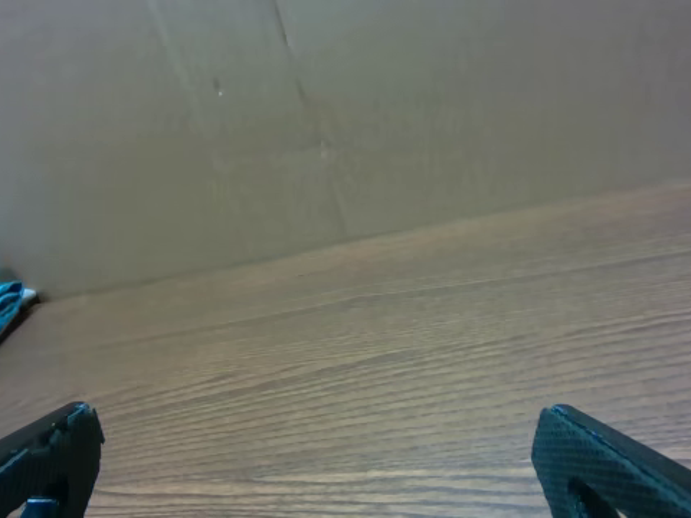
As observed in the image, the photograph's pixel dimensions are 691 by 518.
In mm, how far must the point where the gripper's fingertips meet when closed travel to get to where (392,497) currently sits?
226

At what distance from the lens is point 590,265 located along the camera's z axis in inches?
17.73

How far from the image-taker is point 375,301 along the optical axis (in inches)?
19.52

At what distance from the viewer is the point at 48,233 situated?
2.292ft

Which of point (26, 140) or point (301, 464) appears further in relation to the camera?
point (26, 140)

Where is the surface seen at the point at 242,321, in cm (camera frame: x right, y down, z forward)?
(-11.9, 7.2, 53.2)

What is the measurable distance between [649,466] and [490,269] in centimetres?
43.6

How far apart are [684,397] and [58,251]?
0.789 meters

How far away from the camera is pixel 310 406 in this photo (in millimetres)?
378

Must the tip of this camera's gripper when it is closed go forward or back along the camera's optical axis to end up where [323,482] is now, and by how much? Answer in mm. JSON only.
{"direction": "forward", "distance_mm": 215}

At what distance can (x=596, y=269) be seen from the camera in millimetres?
444

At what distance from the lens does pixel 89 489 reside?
90 millimetres

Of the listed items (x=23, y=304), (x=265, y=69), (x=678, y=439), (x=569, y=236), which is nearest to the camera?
(x=678, y=439)

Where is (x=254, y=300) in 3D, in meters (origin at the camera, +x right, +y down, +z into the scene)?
(-0.114, 0.051, 0.573)

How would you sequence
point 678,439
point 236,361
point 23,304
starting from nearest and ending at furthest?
point 678,439
point 236,361
point 23,304

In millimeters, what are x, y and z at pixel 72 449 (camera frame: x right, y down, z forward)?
(-50, 35, 82)

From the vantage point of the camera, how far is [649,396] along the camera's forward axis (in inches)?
12.07

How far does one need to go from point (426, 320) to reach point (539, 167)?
0.868 ft

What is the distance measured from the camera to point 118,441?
1.306 feet

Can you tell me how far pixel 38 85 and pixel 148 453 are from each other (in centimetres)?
50.9

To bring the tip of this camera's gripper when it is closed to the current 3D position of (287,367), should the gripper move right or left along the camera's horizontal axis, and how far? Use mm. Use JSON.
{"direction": "left", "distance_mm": 48}

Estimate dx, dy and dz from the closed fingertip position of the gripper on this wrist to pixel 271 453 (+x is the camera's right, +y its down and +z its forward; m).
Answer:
(-0.049, 0.110, 0.248)

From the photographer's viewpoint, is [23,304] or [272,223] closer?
[272,223]

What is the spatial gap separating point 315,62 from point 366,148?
0.118 metres

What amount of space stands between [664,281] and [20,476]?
46.1cm

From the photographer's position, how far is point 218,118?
0.586 m

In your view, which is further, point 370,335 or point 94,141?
point 94,141
